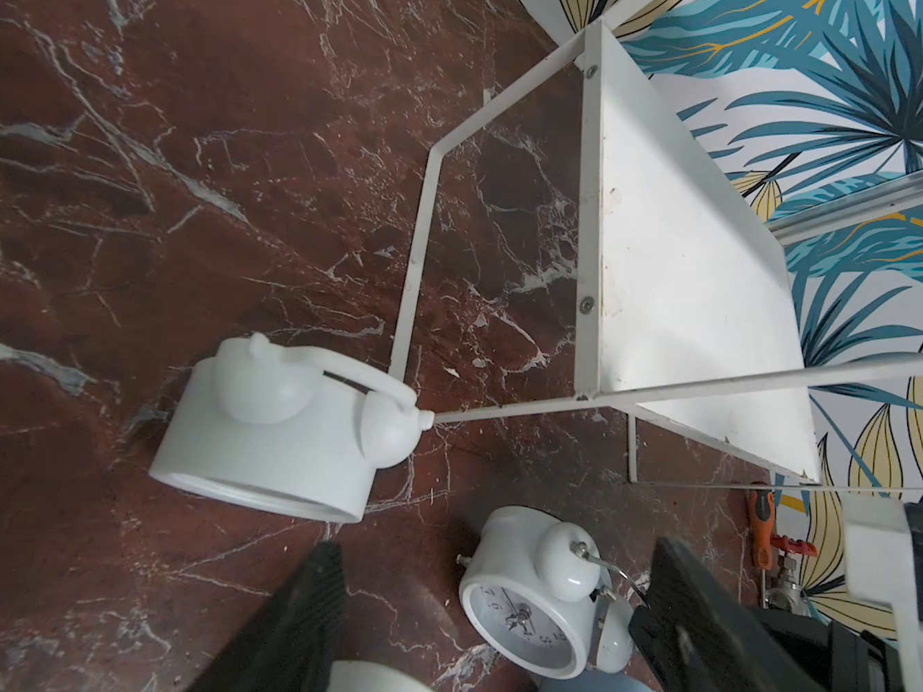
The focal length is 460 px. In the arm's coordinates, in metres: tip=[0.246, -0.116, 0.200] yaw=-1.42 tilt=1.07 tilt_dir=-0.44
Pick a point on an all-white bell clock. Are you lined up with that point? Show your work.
All-white bell clock: pixel (266, 449)
Where the gripper would land if it went straight down: (210, 511)
Error right in the picture ≈ -0.010 m (as if seen from straight overhead; perspective puts the point's pixel right of the landing spot)
Error up in the picture ≈ 0.023 m
Picture right, in the arm's axes = (cos(yaw), sin(yaw)) = (cos(-1.42), sin(-1.42)) = (0.150, -0.989)
Picture up, in the arm's axes = (-sin(yaw), cos(yaw)) = (0.989, 0.150)
Move = error right * picture right + error up * picture up = -0.010 * (0.150, -0.989) + 0.023 * (0.989, 0.150) = (0.021, 0.013) m
Target = tip + move = (0.246, -0.116) + (0.021, 0.013) = (0.267, -0.103) m
Distance to move = sqrt(0.021^2 + 0.013^2) = 0.025 m
Lined up (within 0.02 m)? 0.025 >= 0.02, so no
